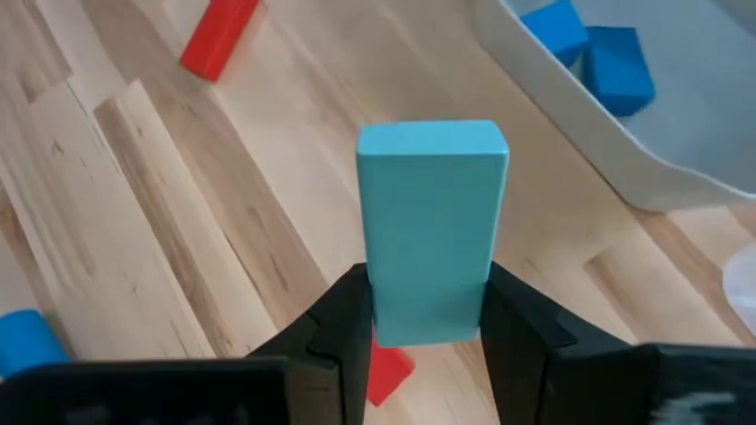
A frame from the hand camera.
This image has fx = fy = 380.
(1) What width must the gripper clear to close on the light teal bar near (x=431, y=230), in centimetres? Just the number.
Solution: 2.9
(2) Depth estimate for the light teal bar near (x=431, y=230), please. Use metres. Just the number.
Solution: 0.084
